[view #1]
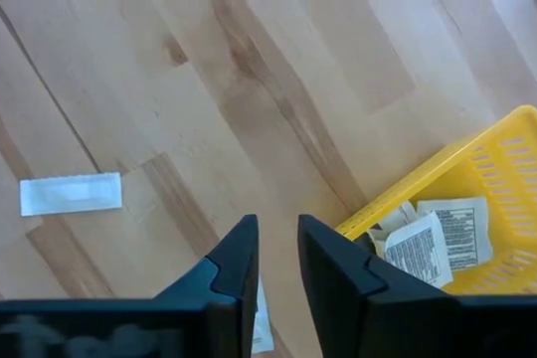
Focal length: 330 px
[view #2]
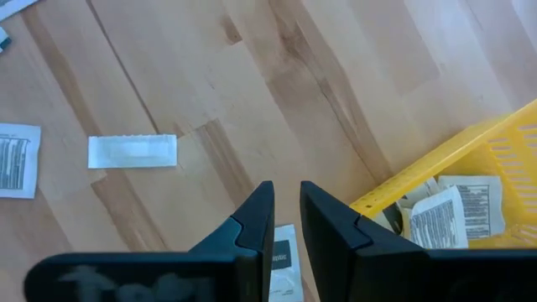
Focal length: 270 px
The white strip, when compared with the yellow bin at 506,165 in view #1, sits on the left.
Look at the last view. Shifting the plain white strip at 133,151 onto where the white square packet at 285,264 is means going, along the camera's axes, 108mm right, 84mm down and 8mm forward.
